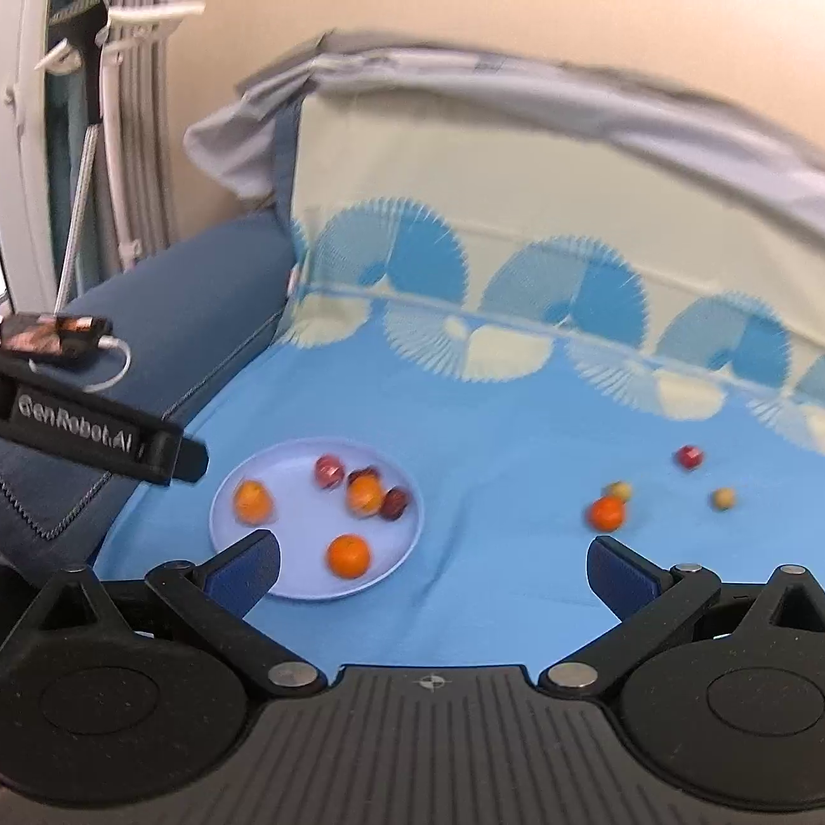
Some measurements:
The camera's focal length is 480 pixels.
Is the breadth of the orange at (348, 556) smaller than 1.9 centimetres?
No.
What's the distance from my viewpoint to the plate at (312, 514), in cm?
Estimated at 45.1 centimetres.
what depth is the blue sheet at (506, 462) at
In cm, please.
Around 54.3 centimetres.
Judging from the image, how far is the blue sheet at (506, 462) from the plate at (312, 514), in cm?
Close to 22.8 centimetres.
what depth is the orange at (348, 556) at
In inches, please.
It's 15.3 inches away.
